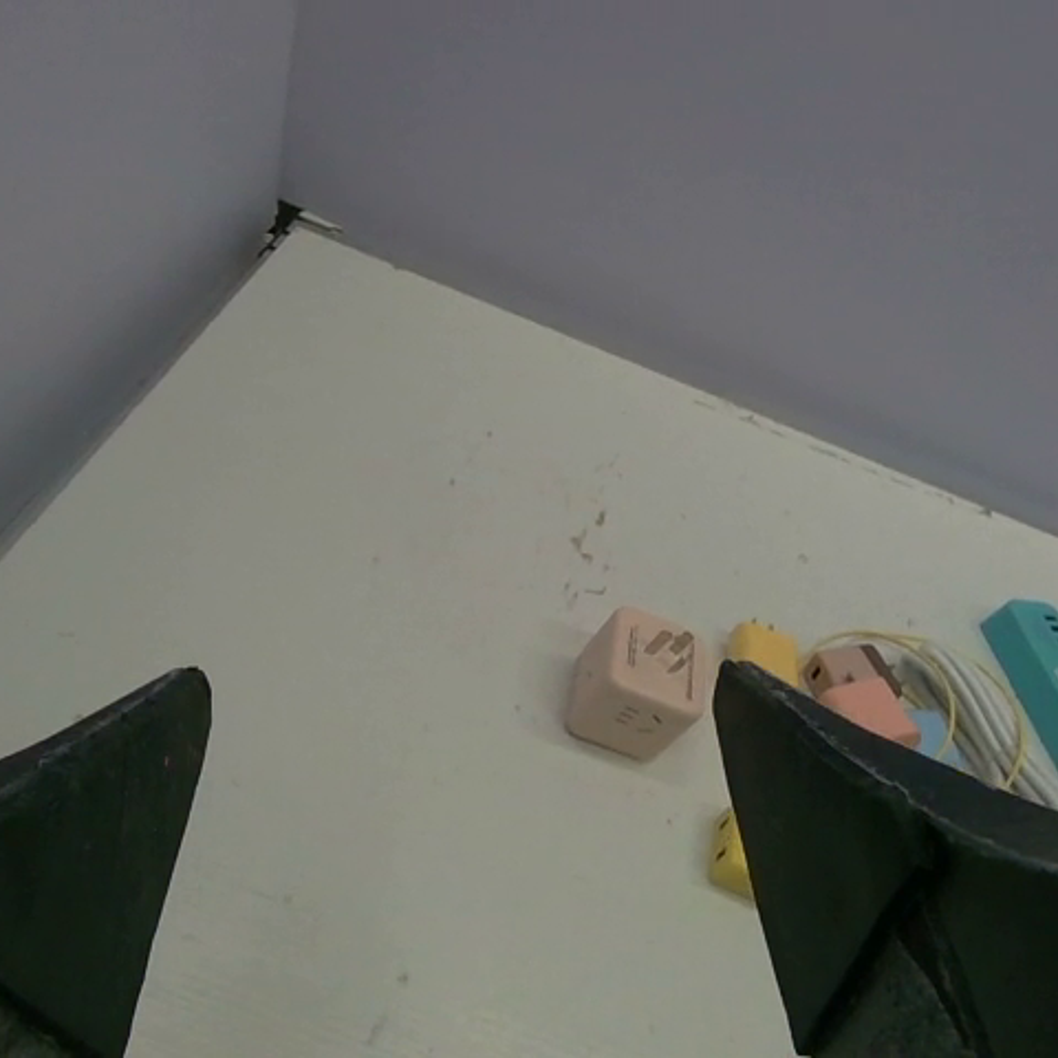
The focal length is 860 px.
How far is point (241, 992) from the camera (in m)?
0.350
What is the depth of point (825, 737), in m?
0.106
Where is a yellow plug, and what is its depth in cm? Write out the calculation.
Position in the image: (759, 644)
Edges: (733, 635), (797, 664)
Apparent size = √((797 − 733)² + (664 − 635)²) = 70 px
Real size ≈ 4.3 cm
Distance = focal length × real size ÷ apparent size = 860 × 4.3 ÷ 70 = 52.8 cm
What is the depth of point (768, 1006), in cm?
41.3
